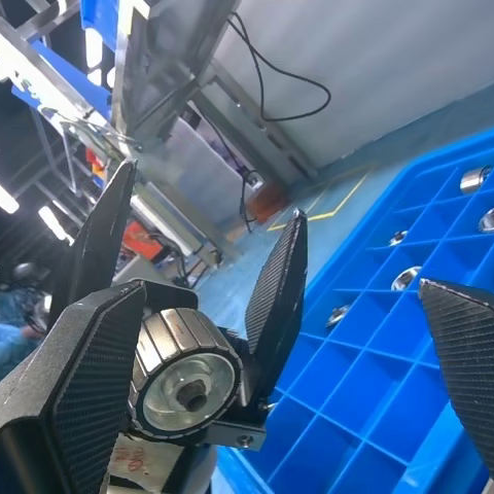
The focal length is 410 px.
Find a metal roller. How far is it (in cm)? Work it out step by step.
Location: (187, 369)
Endpoints: (178, 436), (195, 310)
Span in pixels = √((195 − 178)² + (436 − 310)²) = 127 px
Physical span ≈ 4.3 cm
Depth = focal length × physical span / span in pixels = 410 × 4.3 / 127 = 13.9 cm
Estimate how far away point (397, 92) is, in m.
0.671
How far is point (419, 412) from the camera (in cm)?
22.9
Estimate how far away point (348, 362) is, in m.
0.327
